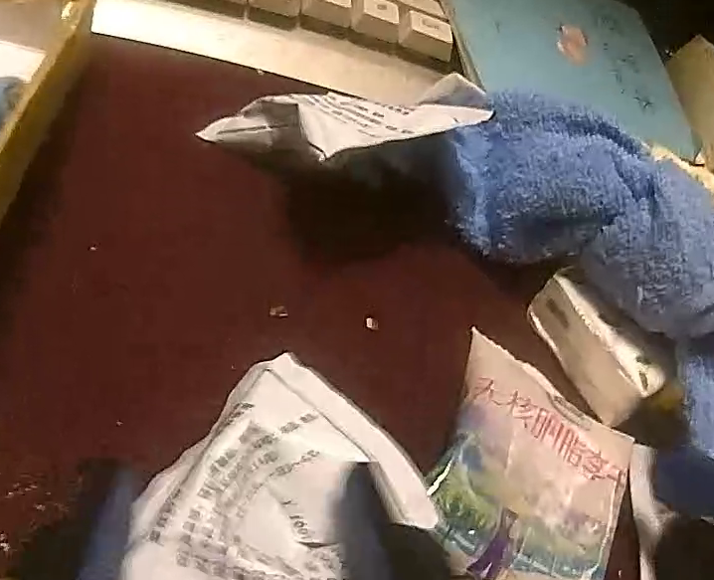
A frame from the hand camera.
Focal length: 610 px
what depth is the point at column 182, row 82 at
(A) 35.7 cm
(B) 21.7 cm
B
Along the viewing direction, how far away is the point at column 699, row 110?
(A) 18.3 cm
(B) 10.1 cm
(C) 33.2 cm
C
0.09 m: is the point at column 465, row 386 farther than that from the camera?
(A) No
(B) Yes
B
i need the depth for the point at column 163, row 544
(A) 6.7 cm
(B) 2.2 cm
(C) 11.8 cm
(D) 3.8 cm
C
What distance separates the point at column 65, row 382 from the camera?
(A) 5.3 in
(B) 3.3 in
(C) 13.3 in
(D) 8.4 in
A
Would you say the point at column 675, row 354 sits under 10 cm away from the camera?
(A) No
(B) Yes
A
